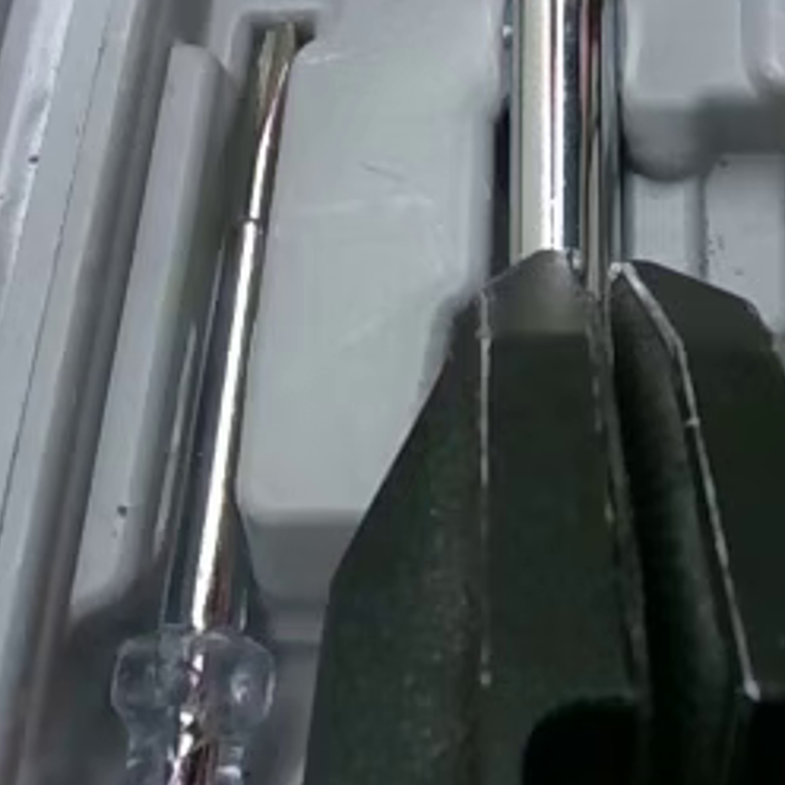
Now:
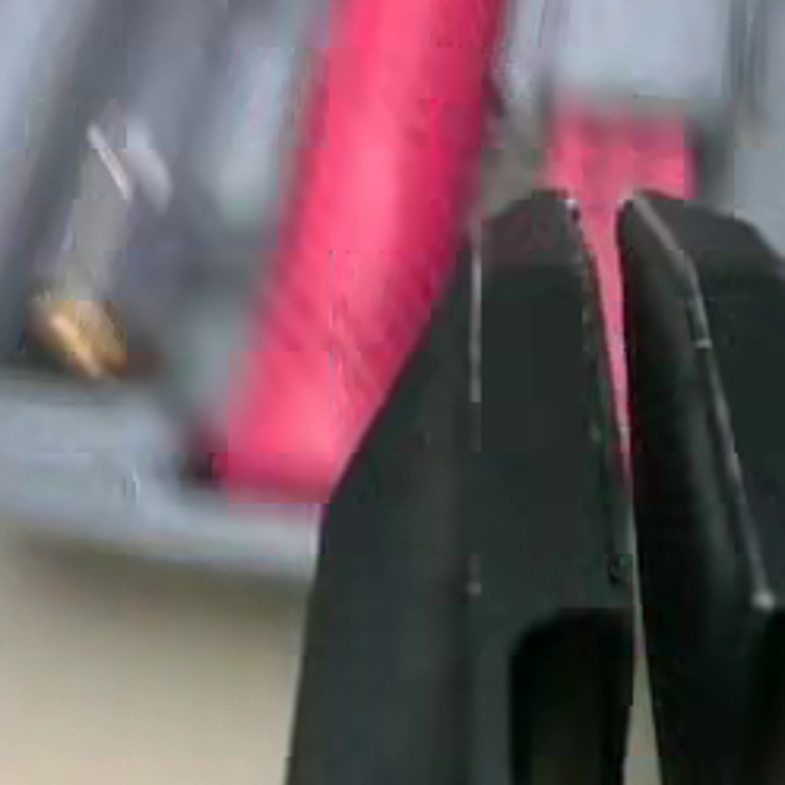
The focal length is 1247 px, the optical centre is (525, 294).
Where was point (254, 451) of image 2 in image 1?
out of view
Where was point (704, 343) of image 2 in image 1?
on the gripper
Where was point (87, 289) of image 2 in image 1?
out of view
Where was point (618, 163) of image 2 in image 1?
out of view
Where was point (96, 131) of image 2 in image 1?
out of view
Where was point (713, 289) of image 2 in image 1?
on the gripper
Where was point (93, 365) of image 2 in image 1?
out of view
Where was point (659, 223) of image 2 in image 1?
on the gripper
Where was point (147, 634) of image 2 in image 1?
out of view
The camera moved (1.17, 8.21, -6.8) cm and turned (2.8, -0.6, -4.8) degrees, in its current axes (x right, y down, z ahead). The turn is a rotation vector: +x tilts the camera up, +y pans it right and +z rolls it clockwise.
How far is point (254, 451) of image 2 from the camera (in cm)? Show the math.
In image 1: out of view, so can't triangulate
Depth by eye ≈ 12.5 cm
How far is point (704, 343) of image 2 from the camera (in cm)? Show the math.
In image 1: it moves with the camera, so can't triangulate
Depth by eye ≈ 7.2 cm
